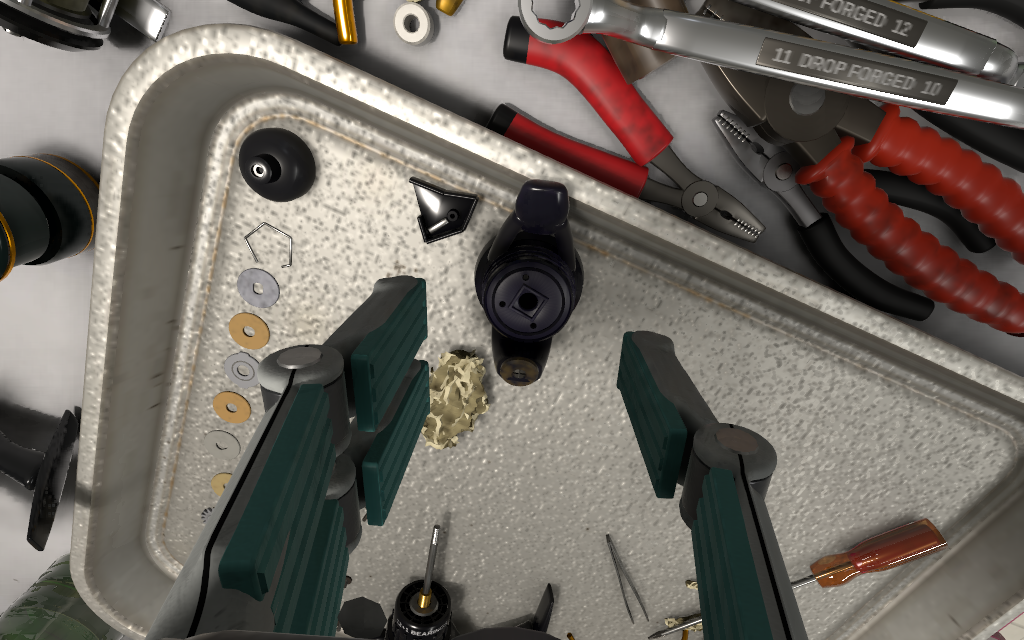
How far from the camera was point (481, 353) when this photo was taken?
216mm

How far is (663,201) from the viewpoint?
0.596 feet

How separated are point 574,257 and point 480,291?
0.128ft

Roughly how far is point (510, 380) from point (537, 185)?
0.07m

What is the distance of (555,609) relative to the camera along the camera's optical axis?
28.1 centimetres

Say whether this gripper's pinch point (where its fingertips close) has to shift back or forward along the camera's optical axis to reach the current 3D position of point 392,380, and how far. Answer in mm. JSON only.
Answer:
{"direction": "back", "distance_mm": 19}

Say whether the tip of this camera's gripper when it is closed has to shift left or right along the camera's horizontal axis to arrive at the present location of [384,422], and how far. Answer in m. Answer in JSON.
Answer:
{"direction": "left", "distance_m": 0.033}

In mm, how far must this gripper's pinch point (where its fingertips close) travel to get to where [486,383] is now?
92

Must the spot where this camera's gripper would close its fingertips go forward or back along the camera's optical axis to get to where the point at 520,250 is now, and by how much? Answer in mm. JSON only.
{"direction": "forward", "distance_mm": 45}

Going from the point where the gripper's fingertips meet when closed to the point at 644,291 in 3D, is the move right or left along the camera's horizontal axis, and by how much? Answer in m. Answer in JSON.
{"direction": "right", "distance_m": 0.051}

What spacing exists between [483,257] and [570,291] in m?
0.04

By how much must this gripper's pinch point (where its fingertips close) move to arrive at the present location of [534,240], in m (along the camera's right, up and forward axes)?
(0.006, 0.046, 0.051)

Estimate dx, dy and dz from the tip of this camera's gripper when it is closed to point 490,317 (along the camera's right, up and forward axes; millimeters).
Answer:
(-10, 17, 48)

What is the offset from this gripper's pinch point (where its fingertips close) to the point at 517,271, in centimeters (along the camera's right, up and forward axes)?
(-0.1, 3.3, 4.0)

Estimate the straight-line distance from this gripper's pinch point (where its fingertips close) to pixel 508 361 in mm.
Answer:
46

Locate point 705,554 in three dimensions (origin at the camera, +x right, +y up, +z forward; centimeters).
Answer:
(3.2, -3.9, 8.3)

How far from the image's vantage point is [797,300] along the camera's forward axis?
0.17 metres

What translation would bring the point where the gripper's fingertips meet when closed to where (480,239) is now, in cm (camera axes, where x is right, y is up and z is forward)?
(-1.5, 4.8, 6.4)

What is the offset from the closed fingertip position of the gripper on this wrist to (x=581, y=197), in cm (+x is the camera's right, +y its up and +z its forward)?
(2.0, 5.6, 2.8)

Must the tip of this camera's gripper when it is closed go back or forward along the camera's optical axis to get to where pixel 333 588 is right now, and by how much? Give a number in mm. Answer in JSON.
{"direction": "back", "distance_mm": 44}
